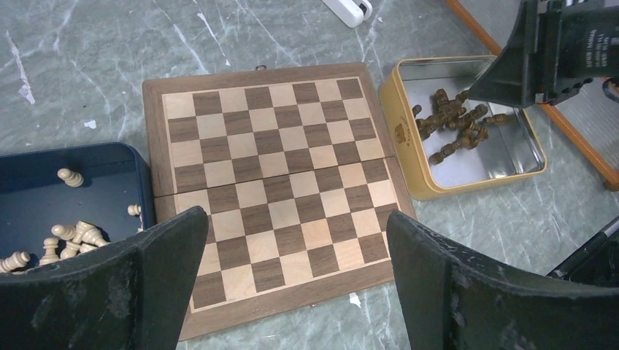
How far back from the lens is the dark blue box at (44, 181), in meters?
around 0.330 m

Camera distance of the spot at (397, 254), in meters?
around 0.130 m

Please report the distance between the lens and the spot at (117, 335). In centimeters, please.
around 8.0 cm

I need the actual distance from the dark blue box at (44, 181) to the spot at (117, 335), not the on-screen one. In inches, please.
around 13.5 in

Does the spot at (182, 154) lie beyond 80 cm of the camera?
nope

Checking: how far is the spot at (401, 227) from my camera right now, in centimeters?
around 12.6 cm

